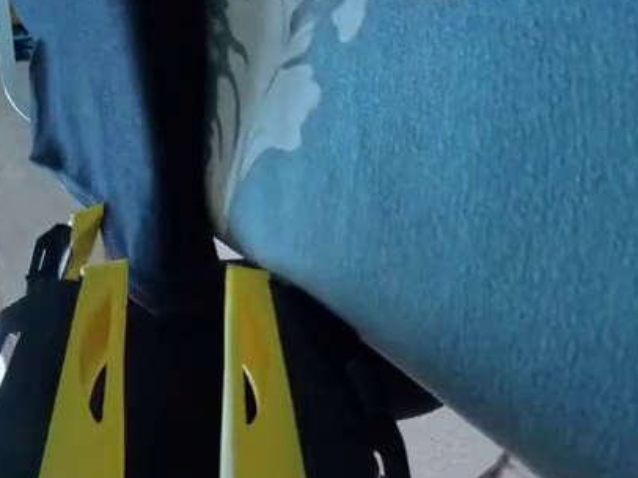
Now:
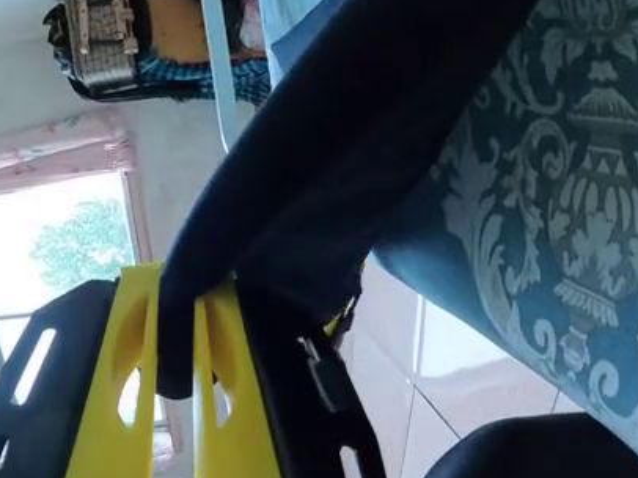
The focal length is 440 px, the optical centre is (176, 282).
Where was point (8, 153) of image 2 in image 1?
out of view
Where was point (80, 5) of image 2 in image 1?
out of view
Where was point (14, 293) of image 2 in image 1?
out of view
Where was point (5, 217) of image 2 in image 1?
out of view
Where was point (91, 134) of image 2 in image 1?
out of view
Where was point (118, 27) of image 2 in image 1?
out of view
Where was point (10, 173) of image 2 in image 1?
out of view
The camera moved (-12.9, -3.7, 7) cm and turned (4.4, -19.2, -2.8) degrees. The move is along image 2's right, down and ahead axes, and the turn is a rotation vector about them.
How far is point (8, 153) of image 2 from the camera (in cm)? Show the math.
In image 1: out of view, so can't triangulate
Depth by eye ≈ 287.3 cm
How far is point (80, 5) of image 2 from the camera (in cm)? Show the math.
In image 1: out of view, so can't triangulate
Depth by eye ≈ 189.1 cm
